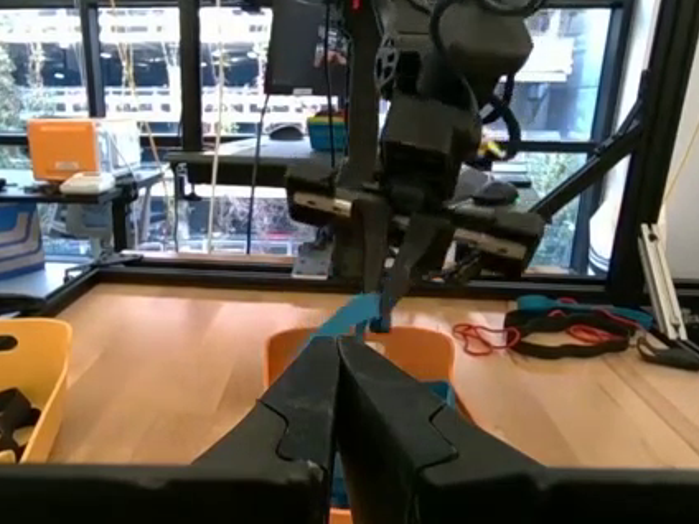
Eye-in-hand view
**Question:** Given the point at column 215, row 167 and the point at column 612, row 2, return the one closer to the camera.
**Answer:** The point at column 215, row 167.

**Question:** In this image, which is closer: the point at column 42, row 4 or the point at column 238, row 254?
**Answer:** The point at column 238, row 254.

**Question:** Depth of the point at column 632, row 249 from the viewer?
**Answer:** 72.4 cm.

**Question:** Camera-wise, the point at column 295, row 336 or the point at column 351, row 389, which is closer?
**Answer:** The point at column 351, row 389.

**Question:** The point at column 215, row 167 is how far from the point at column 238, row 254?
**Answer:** 24.0 cm.

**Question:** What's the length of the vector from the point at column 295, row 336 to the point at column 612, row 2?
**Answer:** 370.0 cm.

